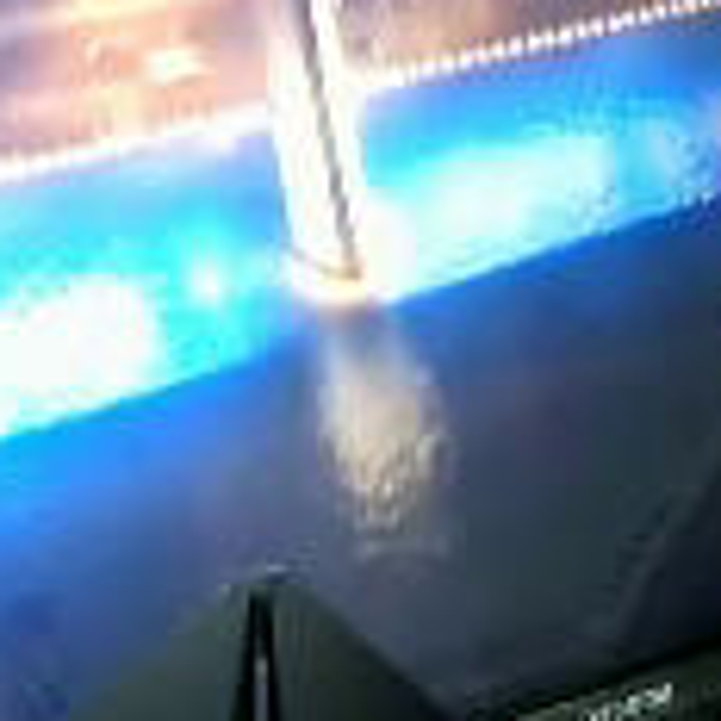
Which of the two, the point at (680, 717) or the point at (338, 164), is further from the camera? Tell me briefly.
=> Probably the point at (680, 717).
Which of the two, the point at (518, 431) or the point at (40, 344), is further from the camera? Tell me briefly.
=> Probably the point at (518, 431).
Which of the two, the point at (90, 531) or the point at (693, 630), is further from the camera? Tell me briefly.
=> Probably the point at (693, 630).
